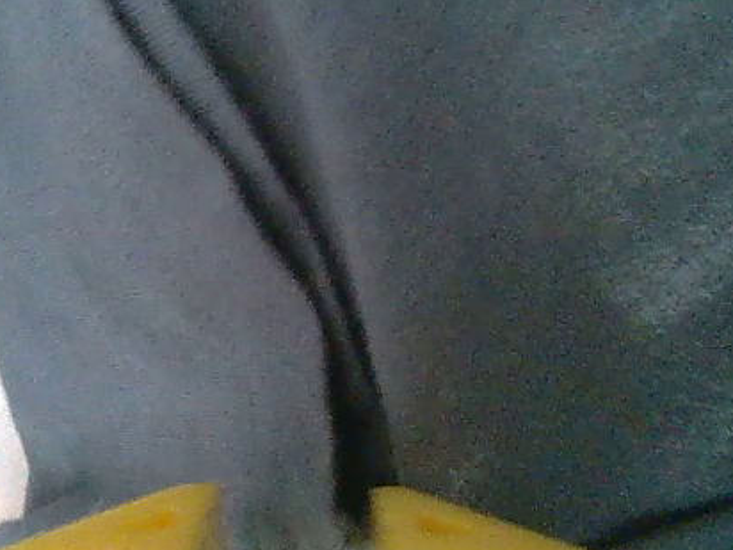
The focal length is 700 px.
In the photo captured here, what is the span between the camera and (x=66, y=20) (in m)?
0.094

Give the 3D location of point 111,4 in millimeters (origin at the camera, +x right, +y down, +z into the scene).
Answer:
(-34, -37, 91)

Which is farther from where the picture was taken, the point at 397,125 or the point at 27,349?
the point at 27,349

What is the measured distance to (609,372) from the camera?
0.276 ft

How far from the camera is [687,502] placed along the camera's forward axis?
0.086m

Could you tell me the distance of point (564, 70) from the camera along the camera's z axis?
7.3 centimetres

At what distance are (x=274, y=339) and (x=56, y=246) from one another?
4.4 centimetres

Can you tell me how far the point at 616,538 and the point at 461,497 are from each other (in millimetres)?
20

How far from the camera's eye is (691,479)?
3.33 inches

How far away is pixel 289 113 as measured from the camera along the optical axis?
8.7cm

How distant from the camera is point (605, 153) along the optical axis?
75mm

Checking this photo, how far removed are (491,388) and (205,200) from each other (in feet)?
0.151

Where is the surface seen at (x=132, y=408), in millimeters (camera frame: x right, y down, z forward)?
(-41, 24, 120)

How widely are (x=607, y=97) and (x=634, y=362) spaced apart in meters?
0.030

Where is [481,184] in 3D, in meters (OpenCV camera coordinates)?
(0.013, -0.010, 0.081)

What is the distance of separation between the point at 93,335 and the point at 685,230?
9.1 cm

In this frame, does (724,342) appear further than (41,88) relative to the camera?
No

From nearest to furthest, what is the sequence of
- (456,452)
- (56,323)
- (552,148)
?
(552,148)
(456,452)
(56,323)

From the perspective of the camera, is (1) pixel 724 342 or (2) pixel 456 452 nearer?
(1) pixel 724 342

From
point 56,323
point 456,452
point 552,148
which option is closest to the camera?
point 552,148

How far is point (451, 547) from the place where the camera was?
7.5 cm

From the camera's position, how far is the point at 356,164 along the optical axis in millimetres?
86

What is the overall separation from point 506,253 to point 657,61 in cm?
2.6
